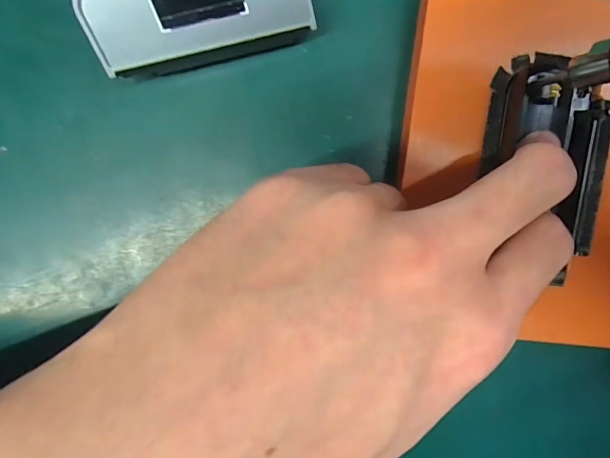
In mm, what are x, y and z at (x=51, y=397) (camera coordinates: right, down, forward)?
(-47, 32, 83)

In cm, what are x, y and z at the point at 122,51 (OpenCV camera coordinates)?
(-6.1, -6.1, 14.0)

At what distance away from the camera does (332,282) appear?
0.283 ft

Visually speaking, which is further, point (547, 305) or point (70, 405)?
point (547, 305)

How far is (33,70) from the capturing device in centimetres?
15.8

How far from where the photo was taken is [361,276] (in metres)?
0.087

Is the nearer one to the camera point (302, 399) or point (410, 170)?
point (302, 399)

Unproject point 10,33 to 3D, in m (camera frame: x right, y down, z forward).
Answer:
(-0.107, -0.072, 0.156)

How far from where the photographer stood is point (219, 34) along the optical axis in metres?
0.140

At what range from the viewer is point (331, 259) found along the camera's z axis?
0.088 m

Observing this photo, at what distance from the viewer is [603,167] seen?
0.142m

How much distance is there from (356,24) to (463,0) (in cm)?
4.2

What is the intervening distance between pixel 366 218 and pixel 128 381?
5.9 centimetres

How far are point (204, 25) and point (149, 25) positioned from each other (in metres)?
0.017

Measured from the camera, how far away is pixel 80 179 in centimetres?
16.4

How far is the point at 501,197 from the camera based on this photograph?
9.6cm

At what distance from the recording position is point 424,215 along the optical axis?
95 millimetres

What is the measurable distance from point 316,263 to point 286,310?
1.2 cm

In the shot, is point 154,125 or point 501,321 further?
point 154,125

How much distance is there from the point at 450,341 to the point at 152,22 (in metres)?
0.136
